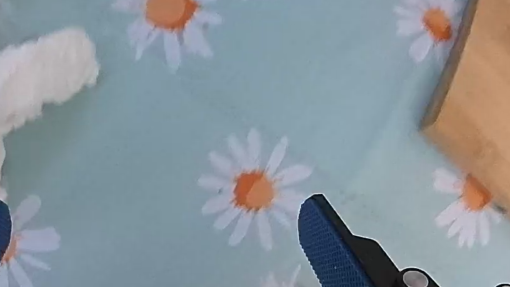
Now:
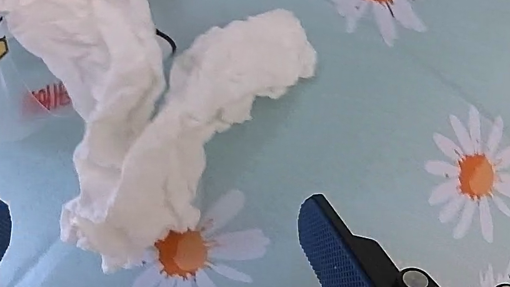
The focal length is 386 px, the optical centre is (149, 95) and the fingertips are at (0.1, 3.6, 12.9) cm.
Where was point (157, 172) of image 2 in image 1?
out of view
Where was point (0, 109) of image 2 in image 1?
out of view
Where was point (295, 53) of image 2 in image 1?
[80, 67]
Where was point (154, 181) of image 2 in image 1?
out of view
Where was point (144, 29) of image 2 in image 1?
out of view
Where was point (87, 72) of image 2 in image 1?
out of view
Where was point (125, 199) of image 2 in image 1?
out of view
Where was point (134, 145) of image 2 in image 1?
out of view
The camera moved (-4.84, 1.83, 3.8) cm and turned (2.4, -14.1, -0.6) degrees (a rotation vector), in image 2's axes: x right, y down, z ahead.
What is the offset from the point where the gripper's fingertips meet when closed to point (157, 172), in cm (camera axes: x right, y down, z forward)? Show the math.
Match in image 1: out of view, so can't triangulate
Estimated depth ≈ 13.3 cm
Right of the camera = (x - centre x) · depth / focal length = (157 - 149) · 13.3 / 386 = 0.3 cm
Down from the camera = (y - centre y) · depth / focal length = (172 - 95) · 13.3 / 386 = 2.7 cm
From the fingertips = (right, down, depth) - fingertips = (0.3, 2.7, 13.3) - (0.1, 3.6, 12.9) = (0.2, -0.9, 0.4) cm
If I closed now, would that point be between the fingertips? maybe
